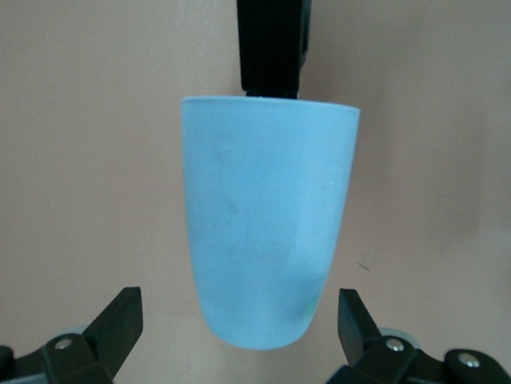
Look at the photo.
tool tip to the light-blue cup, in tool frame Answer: 14 millimeters right / 73 millimeters up / 27 millimeters back
